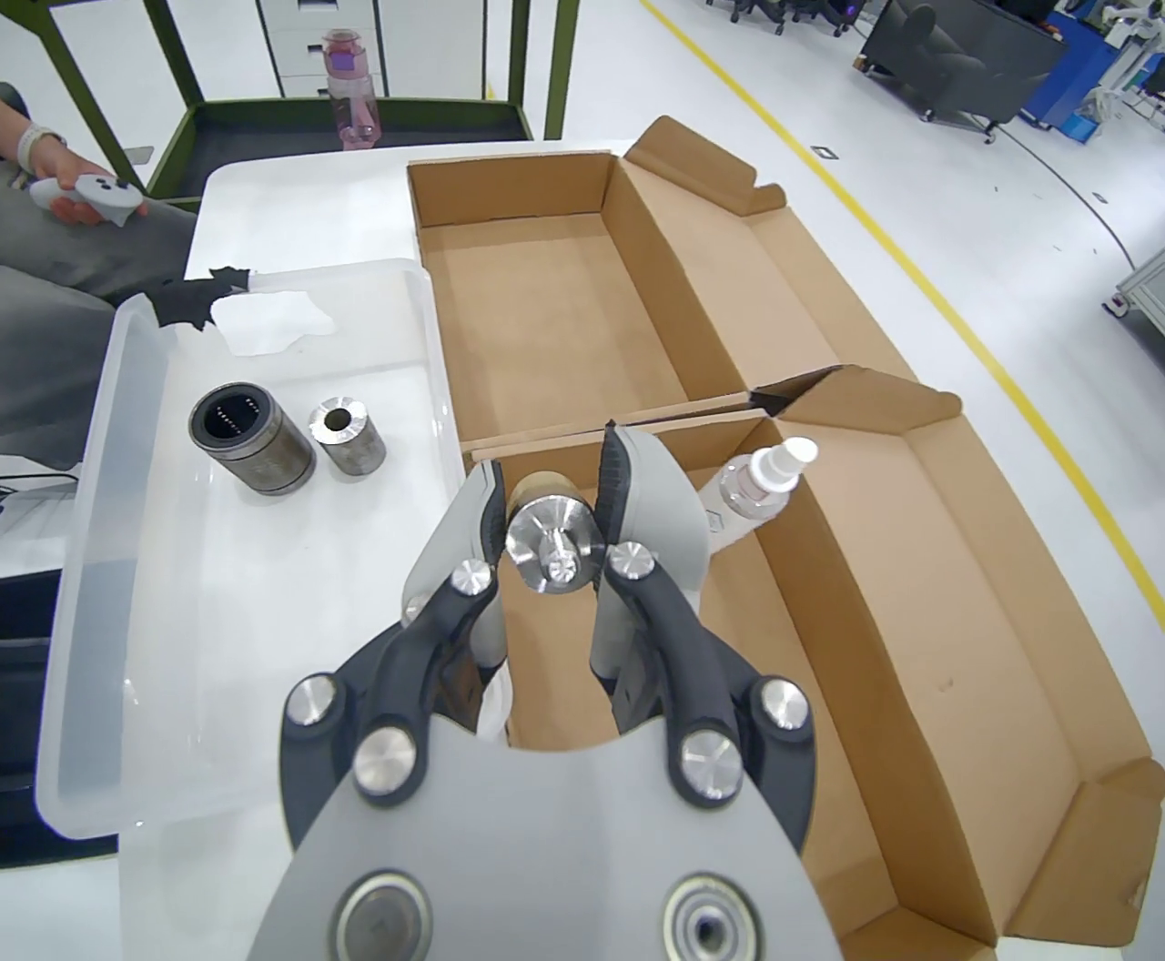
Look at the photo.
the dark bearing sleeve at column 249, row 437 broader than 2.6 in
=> no
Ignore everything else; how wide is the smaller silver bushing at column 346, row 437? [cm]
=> About 3.5 cm.
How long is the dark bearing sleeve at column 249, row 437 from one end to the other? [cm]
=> Best guess, 8.2 cm.
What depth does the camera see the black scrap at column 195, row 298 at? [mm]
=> Around 274 mm.
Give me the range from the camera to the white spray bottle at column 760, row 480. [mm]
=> About 222 mm.
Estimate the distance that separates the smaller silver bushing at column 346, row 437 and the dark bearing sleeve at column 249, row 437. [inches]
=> roughly 2.1 in
